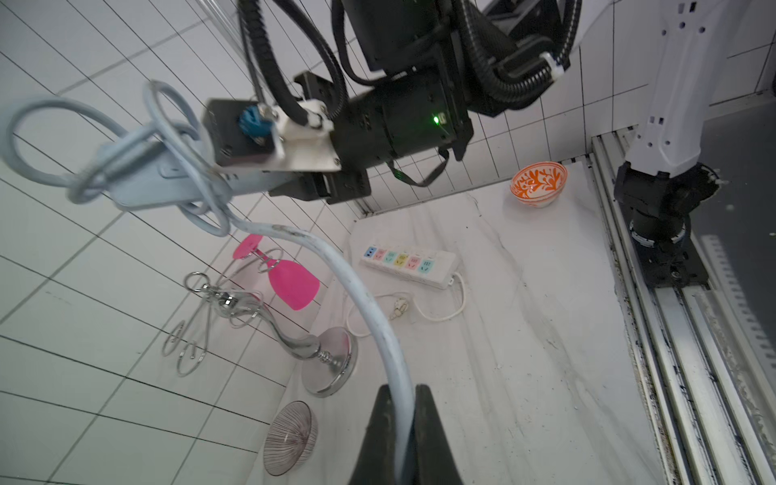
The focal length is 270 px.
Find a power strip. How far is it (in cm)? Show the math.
Location: (424, 265)
Edges: (404, 278), (414, 246)
Size in the image = √((414 - 404)² + (278 - 246)²) = 34 px
True size ≈ 8.2 cm
Distance from the camera = focal length × true size / size in the image = 270 × 8.2 / 34 = 65.1 cm
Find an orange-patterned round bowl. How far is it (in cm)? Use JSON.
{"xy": [537, 184], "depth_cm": 62.6}
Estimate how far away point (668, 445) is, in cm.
32.0
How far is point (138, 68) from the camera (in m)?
0.51
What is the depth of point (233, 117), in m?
0.16
